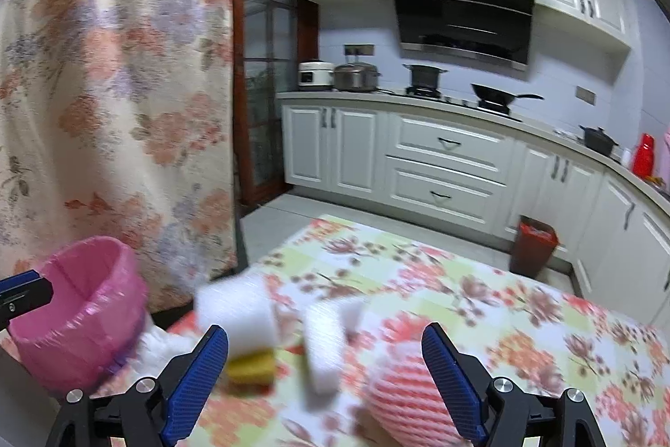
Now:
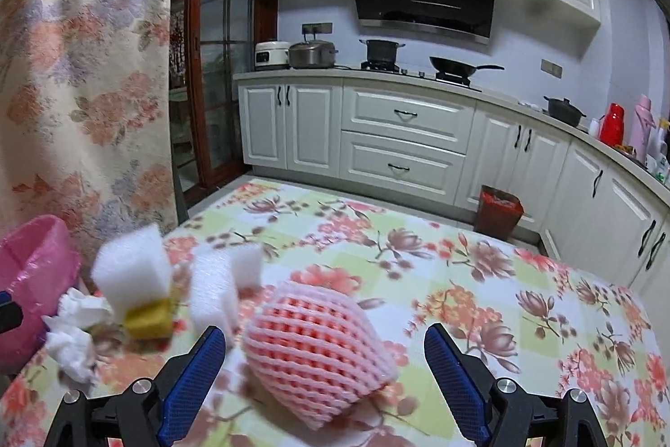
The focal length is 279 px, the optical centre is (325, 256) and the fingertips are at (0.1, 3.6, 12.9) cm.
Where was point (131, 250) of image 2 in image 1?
[243, 301]
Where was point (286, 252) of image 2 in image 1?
[374, 298]
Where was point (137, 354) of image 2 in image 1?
[237, 398]
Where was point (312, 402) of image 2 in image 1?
[430, 439]
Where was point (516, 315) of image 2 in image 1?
[564, 357]
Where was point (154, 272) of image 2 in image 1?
[267, 323]
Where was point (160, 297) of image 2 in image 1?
[269, 346]
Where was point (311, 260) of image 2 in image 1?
[398, 307]
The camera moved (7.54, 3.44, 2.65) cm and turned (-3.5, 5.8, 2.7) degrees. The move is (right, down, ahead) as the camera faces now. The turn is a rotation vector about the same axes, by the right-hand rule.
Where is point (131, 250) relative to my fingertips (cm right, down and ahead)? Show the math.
Same point in image 1: (243, 301)
Lens distortion: too large to triangulate
Depth by eye ≈ 19.8 cm
Right of the camera ≈ -16.7 cm
Down from the camera ≈ -0.5 cm
From the fingertips = (right, down, depth) - fingertips = (-16.7, -0.5, 19.8) - (0.1, 3.6, 12.9) = (-16.8, -4.1, 6.9) cm
Would closing now pinch that exact spot? no
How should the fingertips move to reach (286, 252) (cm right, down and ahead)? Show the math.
Same point in image 1: (374, 298)
Lens distortion: small
With the camera's turn undone = (374, 298) rotated by (3.5, -5.8, -2.7) degrees = (347, 279)
Parallax in x = 347 - 286 = 61 px
Pixels from centre = 347 - 325 = 22 px
Depth = (focal length × move right - pixels from centre × move ahead) / parallax = (279 × 7.54 - 22 × 2.65) / 61 = (2103.66 - 58.3) / 61 = 2045.36 / 61 = 33.5 cm
Right of the camera = (x - centre x) × depth / focal length = (286 - 325) × 33.5 / 279 = -4.7 cm
Down from the camera = (y - centre y) × depth / focal length = (252 - 256) × 33.5 / 279 = -0.5 cm
From the fingertips = (right, down, depth) - fingertips = (-4.7, -0.5, 33.5) - (0.1, 3.6, 12.9) = (-4.8, -4.1, 20.6) cm
Would closing now pinch that exact spot? no
